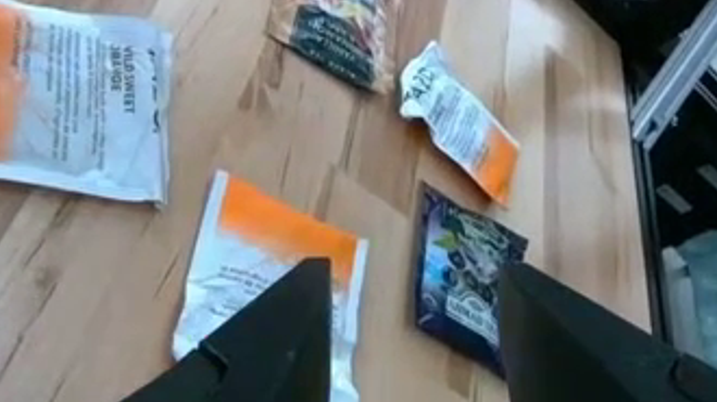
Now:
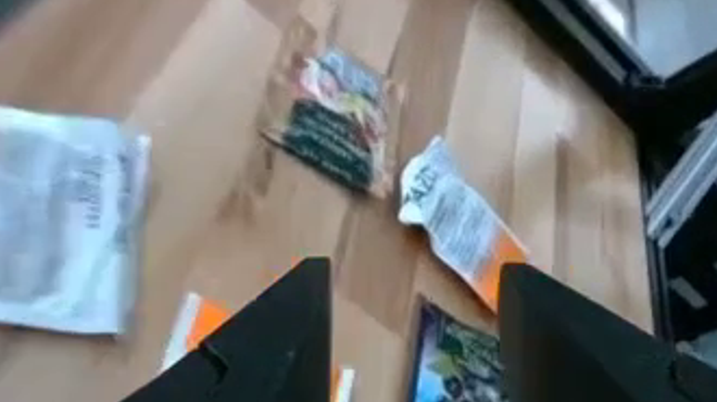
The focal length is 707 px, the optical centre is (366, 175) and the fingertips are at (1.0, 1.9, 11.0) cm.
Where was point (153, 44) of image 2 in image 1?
out of view
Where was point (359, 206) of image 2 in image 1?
[363, 101]
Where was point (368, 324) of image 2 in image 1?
[377, 205]
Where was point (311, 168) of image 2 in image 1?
[318, 67]
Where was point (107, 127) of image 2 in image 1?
[134, 24]
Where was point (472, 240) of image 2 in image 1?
[469, 134]
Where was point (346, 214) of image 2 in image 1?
[352, 108]
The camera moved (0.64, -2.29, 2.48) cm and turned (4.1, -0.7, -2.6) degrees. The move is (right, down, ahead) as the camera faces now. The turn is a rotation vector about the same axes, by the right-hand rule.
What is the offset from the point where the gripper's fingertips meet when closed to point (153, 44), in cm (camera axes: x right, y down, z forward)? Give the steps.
Match in image 1: out of view, so can't triangulate
Depth by eye ≈ 25.8 cm
Right of the camera = (x − centre x) × depth ÷ focal length = (153 − 366) × 25.8 ÷ 707 = -7.8 cm
Down from the camera = (y − centre y) × depth ÷ focal length = (44 − 175) × 25.8 ÷ 707 = -4.8 cm
Offset = (right, down, depth) − fingertips = (-7.8, -4.8, 25.8) − (1.0, 1.9, 11.0) = (-8.8, -6.7, 14.8) cm
Between the fingers? no
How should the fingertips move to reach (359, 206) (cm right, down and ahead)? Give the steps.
Match in image 1: (363, 101)
Lens distortion: small
Without the rotation = (363, 101) rotated by (-4.1, 0.7, 2.6) degrees = (374, 152)
Disparity in y = 152 − 206 = -54 px
Pixels from centre = 152 − 175 = -23 px
Depth = (focal length × move down − pixels from centre × move ahead) ÷ disparity = (707 × (-2.29) − (-23) × 2.48) ÷ (-54) = (-1619.03 − (-57.04)) ÷ (-54) = -1561.99 ÷ (-54) = 28.9 cm
Right of the camera = (x − centre x) × depth ÷ focal length = (359 − 366) × 28.9 ÷ 707 = -0.3 cm
Down from the camera = (y − centre y) × depth ÷ focal length = (206 − 175) × 28.9 ÷ 707 = 1.3 cm
Offset = (right, down, depth) − fingertips = (-0.3, 1.3, 28.9) − (1.0, 1.9, 11.0) = (-1.3, -0.6, 17.9) cm
Between the fingers? no
